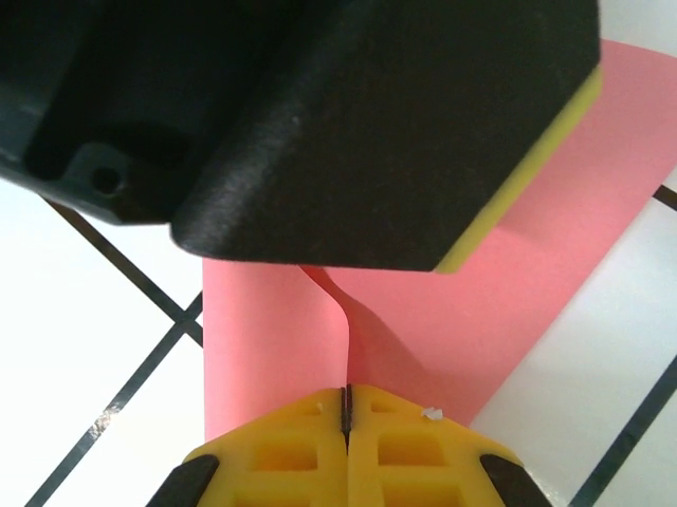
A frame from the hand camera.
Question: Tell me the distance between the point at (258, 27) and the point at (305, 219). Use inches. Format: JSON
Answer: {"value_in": 0.8}

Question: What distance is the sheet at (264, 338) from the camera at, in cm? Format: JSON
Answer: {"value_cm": 10.6}

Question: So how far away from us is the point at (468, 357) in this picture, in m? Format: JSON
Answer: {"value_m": 0.100}

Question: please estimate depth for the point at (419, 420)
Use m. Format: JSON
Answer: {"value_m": 0.073}

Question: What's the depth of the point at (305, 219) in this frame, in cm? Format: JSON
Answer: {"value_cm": 4.8}

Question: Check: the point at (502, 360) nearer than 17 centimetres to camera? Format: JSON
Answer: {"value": true}

